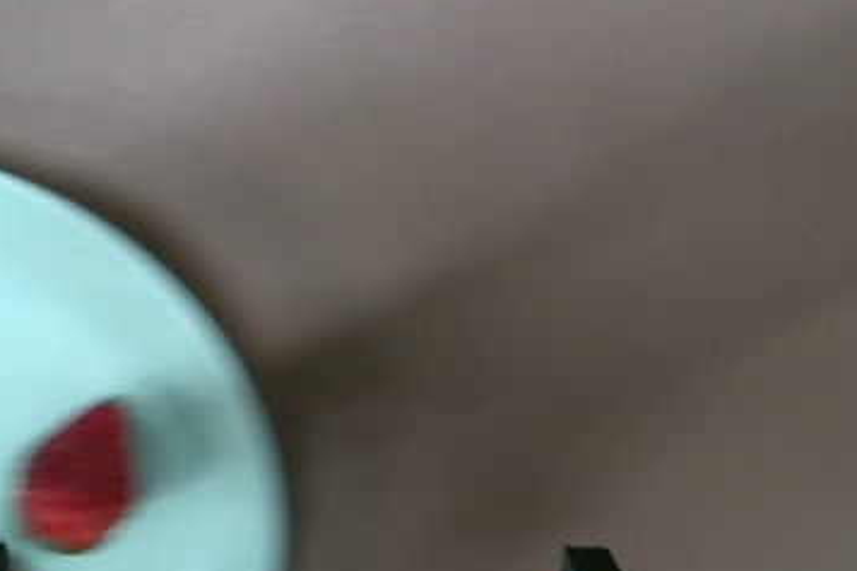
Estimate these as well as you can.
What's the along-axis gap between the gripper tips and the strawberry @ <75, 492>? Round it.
7 cm
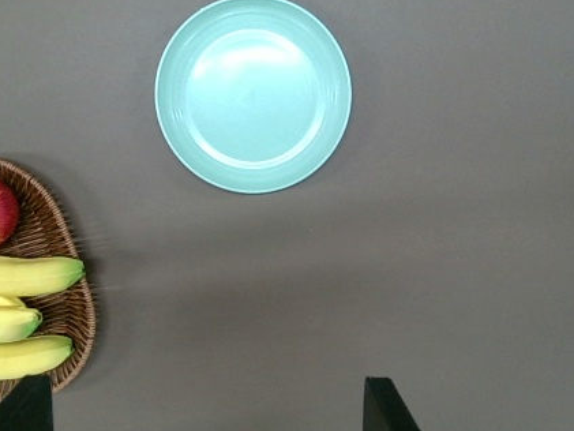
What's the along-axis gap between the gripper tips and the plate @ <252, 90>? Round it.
40 cm
